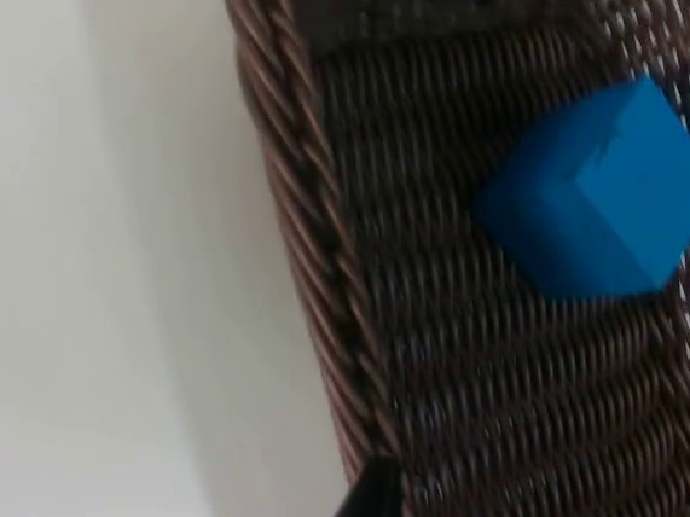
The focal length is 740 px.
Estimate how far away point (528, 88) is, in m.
0.278
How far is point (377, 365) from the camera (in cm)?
17.9
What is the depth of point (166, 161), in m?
0.232
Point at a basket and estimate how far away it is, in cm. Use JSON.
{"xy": [570, 440], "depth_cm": 27.8}
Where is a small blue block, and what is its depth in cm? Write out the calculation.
Position in the image: (599, 199)
Edges: (525, 272), (684, 130)
Apparent size = √((684 - 525)² + (272 - 130)²) = 213 px
Actual size ≈ 6.8 cm
Distance = focal length · actual size / apparent size = 740 · 6.8 / 213 = 23.6 cm
